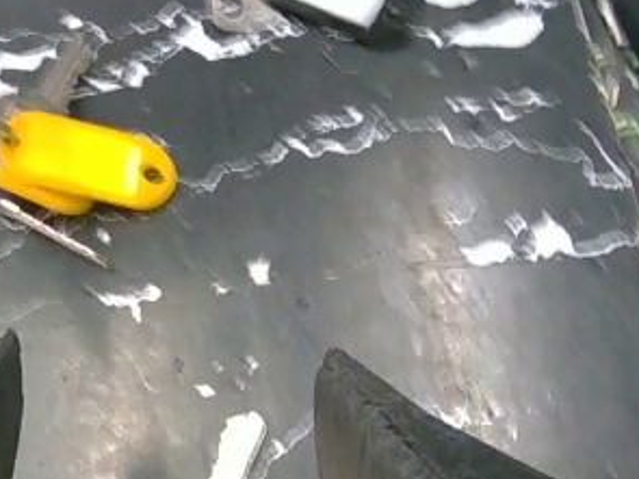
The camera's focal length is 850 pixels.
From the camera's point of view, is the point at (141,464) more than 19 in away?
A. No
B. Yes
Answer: A
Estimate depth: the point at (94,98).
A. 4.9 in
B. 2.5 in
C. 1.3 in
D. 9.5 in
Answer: D
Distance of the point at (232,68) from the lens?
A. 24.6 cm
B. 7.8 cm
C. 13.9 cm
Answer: A
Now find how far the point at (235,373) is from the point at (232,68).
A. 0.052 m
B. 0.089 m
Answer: B
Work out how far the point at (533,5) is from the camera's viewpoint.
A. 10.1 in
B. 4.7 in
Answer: A
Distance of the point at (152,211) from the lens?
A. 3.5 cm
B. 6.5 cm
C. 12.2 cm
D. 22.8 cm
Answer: D
